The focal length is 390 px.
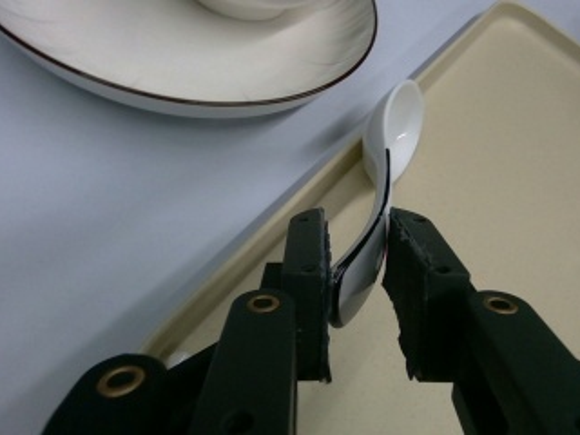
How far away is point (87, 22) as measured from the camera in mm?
182

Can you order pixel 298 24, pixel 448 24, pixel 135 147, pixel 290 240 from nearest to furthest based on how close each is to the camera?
pixel 290 240, pixel 135 147, pixel 298 24, pixel 448 24

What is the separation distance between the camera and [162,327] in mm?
122

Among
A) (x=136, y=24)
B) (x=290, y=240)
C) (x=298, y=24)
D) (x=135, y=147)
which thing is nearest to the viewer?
(x=290, y=240)

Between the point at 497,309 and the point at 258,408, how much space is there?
45 millimetres

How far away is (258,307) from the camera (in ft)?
0.237

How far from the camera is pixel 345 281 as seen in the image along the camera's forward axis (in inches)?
3.55

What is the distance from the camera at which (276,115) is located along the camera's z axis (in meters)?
0.195

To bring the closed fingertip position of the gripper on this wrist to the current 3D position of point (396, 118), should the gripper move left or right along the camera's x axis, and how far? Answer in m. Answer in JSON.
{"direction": "right", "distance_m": 0.026}

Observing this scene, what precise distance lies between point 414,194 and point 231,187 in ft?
0.284

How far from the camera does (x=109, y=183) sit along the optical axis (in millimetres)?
157

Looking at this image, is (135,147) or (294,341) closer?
(294,341)

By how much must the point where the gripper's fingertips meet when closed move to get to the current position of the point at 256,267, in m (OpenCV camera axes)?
(-0.031, 0.011, 0.036)

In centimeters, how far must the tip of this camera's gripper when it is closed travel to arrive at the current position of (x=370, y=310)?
5.1

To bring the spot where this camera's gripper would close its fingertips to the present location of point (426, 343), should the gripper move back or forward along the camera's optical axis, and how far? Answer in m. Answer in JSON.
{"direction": "back", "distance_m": 0.037}

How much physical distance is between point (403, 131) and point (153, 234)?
0.110m

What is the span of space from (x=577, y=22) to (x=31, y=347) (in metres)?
0.460

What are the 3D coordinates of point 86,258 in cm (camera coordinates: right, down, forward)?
(-7.0, 1.4, 14.2)

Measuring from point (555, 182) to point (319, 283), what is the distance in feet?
0.687

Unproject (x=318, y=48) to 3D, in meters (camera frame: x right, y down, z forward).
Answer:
(0.015, -0.090, 0.208)

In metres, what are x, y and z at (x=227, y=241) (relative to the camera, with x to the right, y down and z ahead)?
(-0.024, 0.010, 0.156)

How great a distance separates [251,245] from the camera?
0.144 metres

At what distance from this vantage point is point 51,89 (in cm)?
17.0

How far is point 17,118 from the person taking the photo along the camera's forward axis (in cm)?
16.1

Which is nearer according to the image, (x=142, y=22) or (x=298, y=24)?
(x=142, y=22)

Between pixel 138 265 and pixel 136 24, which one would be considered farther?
pixel 136 24

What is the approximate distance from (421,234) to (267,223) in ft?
0.236
